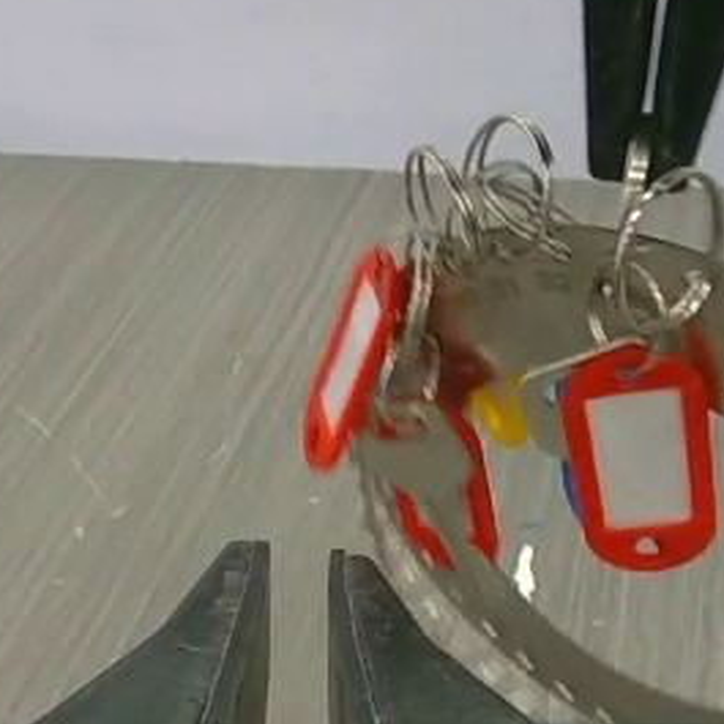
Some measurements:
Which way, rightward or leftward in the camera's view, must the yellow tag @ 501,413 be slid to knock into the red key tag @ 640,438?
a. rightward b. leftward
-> a
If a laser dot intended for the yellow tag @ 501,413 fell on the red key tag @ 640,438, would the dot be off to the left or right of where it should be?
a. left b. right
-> b
